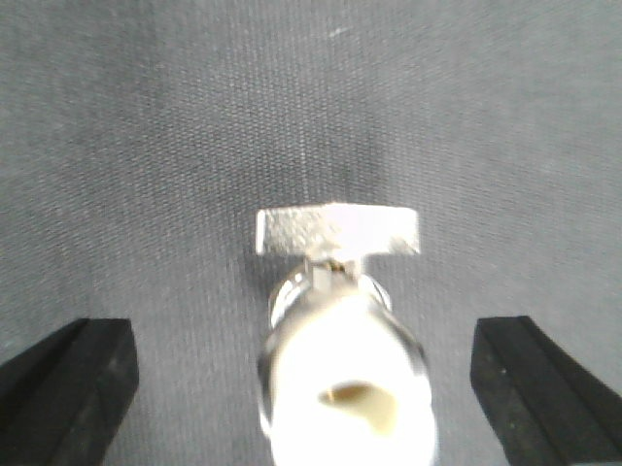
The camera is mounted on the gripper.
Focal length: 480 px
Tell me if the surface at column 397, row 26 is farther away than the surface at column 330, row 231. (yes/no) Yes
What distance is the surface at column 79, row 20 from the camera at? Answer in cm. Leave out the unit. 16.1
How far off is the surface at column 271, row 433 from the surface at column 397, row 26? Answer in cm. Leave out the unit. 13.4
Checking: how far is the surface at column 515, row 17 from my camera right now? Answer in cm. Leave out the unit. 16.9
Which is more close to camera, the surface at column 271, row 433 or the surface at column 164, row 59? surface at column 271, row 433
What depth would a depth sensor at the camera report for the surface at column 454, row 179? Answer in cm. Leave out the unit. 17.1
How far apart are the surface at column 79, row 20 and the surface at column 164, row 59 in real space, point to point? Answer in cm. Leave out the unit. 3.1
